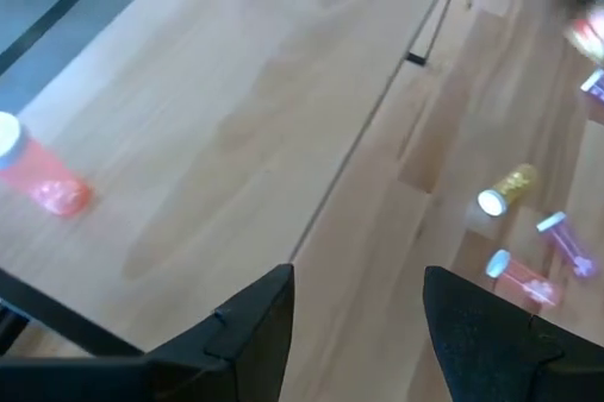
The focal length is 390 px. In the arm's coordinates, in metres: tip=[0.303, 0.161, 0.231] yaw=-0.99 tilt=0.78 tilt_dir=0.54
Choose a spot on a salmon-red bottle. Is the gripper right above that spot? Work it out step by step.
Salmon-red bottle: at (20, 169)
Going straight down, the gripper lands at: (334, 356)
Error right in the image ≈ -0.149 m
Error up in the image ≈ 0.064 m
Image right, in the arm's axes = (cos(yaw), sin(yaw)) = (cos(-0.99), sin(-0.99)) = (0.549, -0.836)
Image up, in the arm's axes = (-sin(yaw), cos(yaw)) = (0.836, 0.549)
Move = error right × image right + error up × image up = -0.149 × (0.549, -0.836) + 0.064 × (0.836, 0.549) = (-0.028, 0.160) m
Target = tip + move = (0.303, 0.161) + (-0.028, 0.160) = (0.275, 0.321) m
Distance to move = √((-0.028)² + 0.160²) = 0.162 m
Lined up (within 0.02 m)? 0.162 ≥ 0.02, so no
